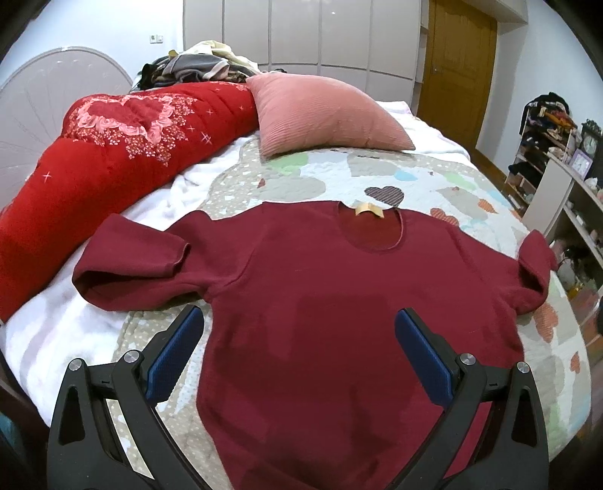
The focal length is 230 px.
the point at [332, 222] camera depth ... 32.7 cm
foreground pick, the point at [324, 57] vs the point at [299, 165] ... the point at [299, 165]
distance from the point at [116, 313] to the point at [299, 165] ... 42.0 cm
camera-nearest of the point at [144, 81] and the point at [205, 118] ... the point at [205, 118]
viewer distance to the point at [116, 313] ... 20.9 cm
